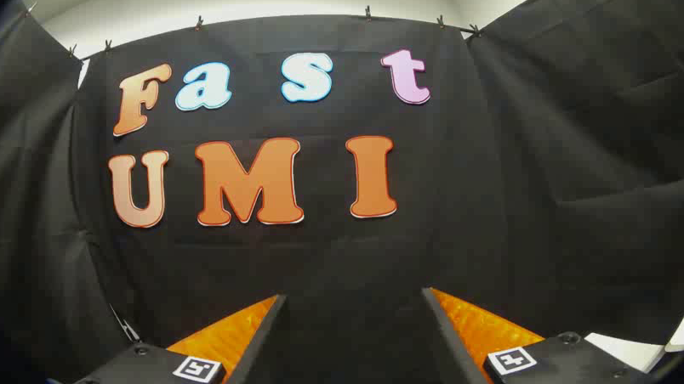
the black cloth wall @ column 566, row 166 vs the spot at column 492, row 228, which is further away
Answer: the spot at column 492, row 228
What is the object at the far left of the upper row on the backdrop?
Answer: An orange cut-out letter F
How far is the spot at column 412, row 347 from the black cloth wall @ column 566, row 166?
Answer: 96.0 cm
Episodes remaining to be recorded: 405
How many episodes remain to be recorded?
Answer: 405 episodes
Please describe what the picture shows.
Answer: The picture shows colourful cut-out letters spelling "Fast UMI" on a black cloth backdrop, with two orange and black gripper fingers bearing square markers in the foreground.
